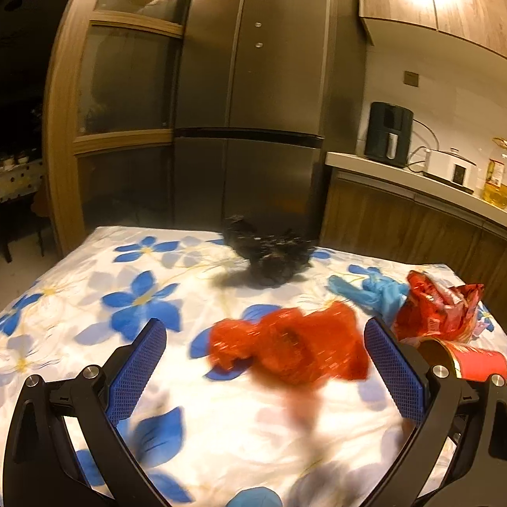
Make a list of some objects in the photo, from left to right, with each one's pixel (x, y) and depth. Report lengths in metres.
1. stainless steel refrigerator: [266, 88], 0.691 m
2. black plastic bag: [274, 260], 0.279 m
3. red plastic bag: [297, 348], 0.145 m
4. blue plastic bag: [380, 294], 0.254 m
5. black air fryer: [388, 138], 0.878 m
6. red plastic bag: [431, 308], 0.175 m
7. white rice cooker: [451, 168], 0.742 m

